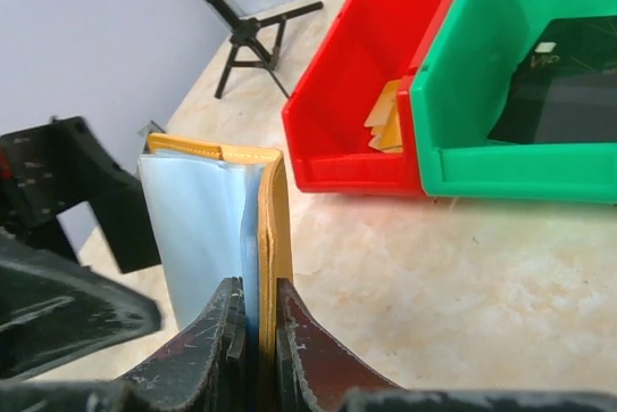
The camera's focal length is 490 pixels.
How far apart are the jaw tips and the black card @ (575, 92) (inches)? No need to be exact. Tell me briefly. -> 11 in, roughly.
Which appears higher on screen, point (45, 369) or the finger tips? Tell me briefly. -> In the shot, the finger tips appear higher than point (45, 369).
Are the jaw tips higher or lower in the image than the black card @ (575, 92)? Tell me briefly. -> In the image, the jaw tips appear lower than the black card @ (575, 92).
